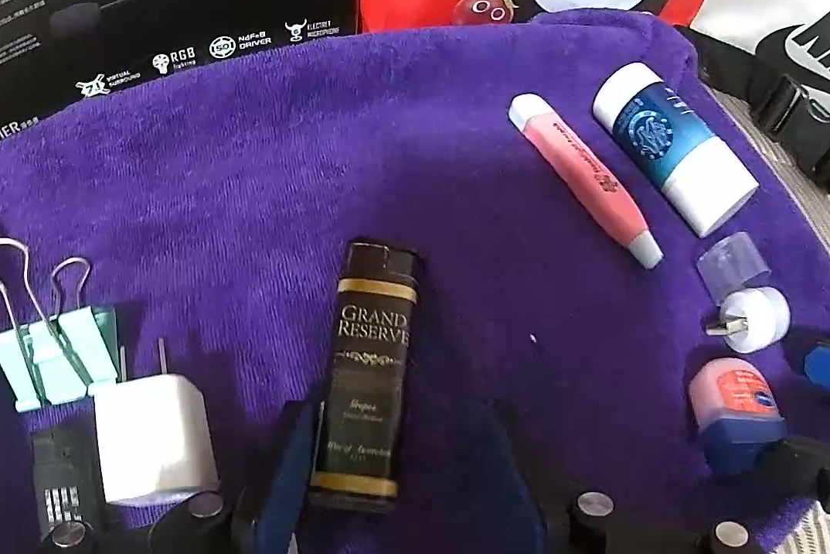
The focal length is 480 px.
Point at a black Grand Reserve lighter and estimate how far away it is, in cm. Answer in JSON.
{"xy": [362, 413], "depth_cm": 12.0}
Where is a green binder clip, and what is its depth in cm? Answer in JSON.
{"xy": [52, 361], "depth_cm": 11.3}
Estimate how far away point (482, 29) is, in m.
0.17
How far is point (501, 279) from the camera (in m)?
0.15
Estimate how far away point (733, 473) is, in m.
0.11
